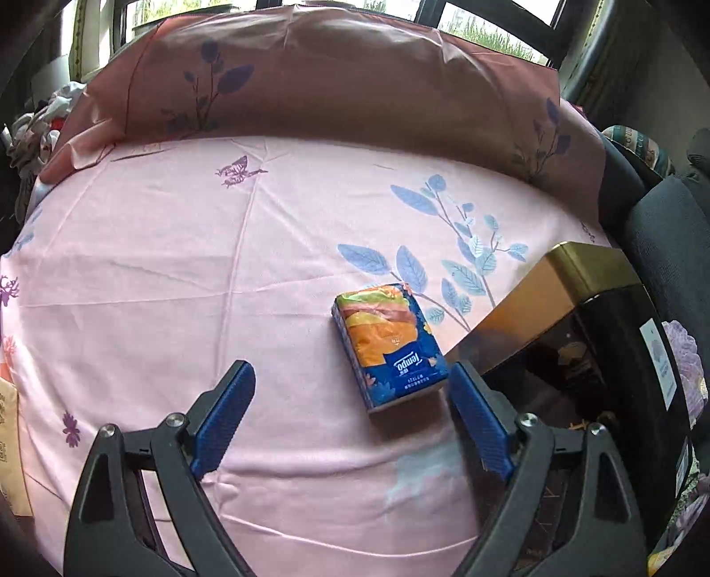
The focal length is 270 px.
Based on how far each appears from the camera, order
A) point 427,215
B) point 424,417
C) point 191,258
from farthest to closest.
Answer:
1. point 427,215
2. point 191,258
3. point 424,417

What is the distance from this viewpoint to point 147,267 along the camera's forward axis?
16.6cm

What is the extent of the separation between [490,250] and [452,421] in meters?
0.17

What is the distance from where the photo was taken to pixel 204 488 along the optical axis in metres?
0.10

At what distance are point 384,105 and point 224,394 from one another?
39.1 centimetres

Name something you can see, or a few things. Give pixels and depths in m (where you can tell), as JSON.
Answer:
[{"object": "pink sheet", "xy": [177, 266], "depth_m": 0.173}, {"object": "black-and-gold tin", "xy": [577, 337]}, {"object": "tissue pack", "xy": [388, 349], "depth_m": 0.143}]

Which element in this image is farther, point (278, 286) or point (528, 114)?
point (528, 114)

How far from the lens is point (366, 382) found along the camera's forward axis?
0.14 meters

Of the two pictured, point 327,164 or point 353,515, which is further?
point 327,164

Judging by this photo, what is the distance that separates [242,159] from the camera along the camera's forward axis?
10.23 inches

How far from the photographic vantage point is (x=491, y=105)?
1.091 ft

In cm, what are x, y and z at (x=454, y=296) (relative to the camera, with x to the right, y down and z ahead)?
(7.8, 0.4, 20.6)

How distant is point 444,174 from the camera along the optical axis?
31.7 centimetres

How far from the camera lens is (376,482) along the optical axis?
0.400 ft

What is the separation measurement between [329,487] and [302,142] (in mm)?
346

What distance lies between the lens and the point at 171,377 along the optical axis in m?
0.13

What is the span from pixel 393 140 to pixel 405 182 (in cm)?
11.2

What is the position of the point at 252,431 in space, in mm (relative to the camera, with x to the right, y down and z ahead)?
(-56, 77, 127)
